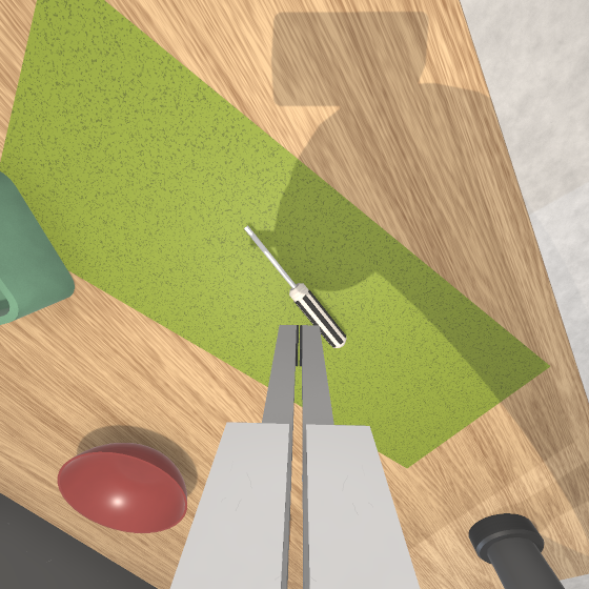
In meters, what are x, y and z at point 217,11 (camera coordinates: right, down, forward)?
(-0.052, -0.190, 0.164)

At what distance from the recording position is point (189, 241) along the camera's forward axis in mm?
220

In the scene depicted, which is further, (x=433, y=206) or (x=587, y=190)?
(x=587, y=190)

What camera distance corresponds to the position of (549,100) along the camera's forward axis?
0.75 metres

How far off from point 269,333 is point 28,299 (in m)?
0.20

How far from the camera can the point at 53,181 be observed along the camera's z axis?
0.21 m

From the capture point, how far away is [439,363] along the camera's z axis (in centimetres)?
25.9

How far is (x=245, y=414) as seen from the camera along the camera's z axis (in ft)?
0.97

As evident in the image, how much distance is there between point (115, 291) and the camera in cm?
24.1

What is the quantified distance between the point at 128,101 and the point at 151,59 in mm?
33

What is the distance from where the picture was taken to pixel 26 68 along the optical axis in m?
0.18

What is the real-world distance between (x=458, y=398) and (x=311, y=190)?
0.27 meters

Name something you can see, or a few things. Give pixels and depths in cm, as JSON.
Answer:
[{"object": "screwdriver", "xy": [307, 302], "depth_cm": 21.9}, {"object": "bowl", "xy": [125, 487], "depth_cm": 34.5}]

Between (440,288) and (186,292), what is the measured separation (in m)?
0.24

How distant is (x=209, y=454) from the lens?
0.33m

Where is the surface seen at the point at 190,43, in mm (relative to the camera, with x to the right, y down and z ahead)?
(-72, -175, 171)

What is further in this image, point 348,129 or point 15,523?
point 15,523
